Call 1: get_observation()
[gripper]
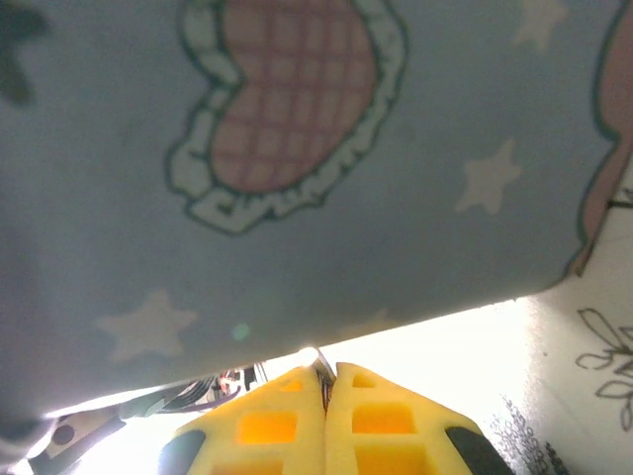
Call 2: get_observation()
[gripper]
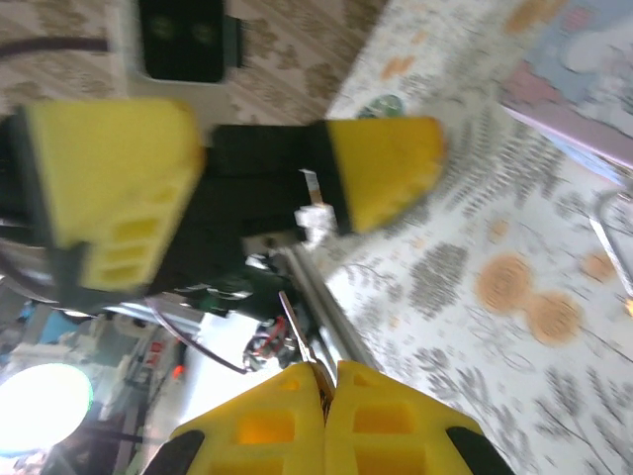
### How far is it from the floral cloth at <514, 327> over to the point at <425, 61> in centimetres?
34.5

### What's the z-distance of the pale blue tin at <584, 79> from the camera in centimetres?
17.1

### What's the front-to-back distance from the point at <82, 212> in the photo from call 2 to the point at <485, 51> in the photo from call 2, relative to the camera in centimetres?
28.3

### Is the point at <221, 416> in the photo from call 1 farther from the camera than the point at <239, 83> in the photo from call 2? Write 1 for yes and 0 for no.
0

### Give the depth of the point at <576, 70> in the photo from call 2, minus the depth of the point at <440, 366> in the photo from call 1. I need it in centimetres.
9.6

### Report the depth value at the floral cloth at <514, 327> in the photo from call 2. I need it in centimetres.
23.3

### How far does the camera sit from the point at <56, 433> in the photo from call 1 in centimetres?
13.0

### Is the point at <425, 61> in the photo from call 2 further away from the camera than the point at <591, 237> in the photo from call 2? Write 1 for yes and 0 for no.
1

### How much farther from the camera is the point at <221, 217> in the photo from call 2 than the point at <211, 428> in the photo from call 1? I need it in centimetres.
10.4

